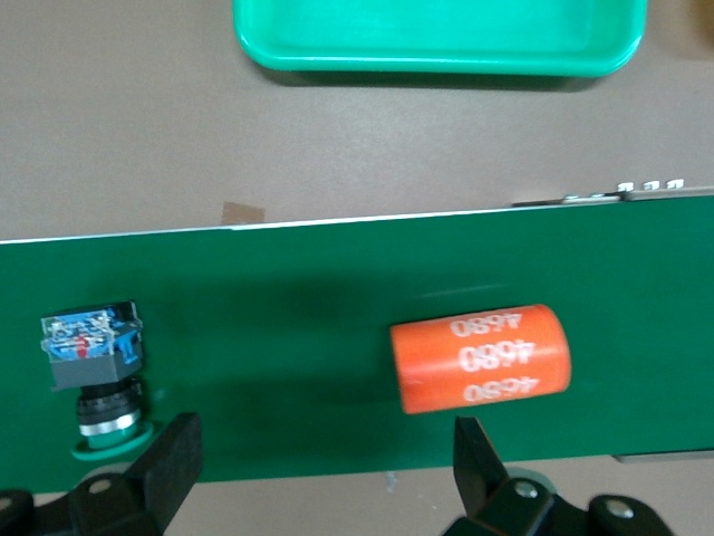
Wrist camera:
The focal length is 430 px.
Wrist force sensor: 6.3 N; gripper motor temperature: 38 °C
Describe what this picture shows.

A robot gripper's black fingers reach over a green conveyor-like strip holding an orange cylinder printed with 4680 and a push-button switch with a clear-sided block, with part of a green tray on the grey-beige surface beyond.

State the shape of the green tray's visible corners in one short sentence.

The tray's visible corners are rounded.

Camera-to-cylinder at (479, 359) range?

21.1 cm

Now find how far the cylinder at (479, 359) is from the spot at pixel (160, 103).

26.2 cm

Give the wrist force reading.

6.3 N

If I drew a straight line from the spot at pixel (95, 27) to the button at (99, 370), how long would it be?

22.6 cm

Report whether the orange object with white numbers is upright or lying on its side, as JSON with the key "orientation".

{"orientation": "lying on its side"}

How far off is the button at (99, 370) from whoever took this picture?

21.9 cm

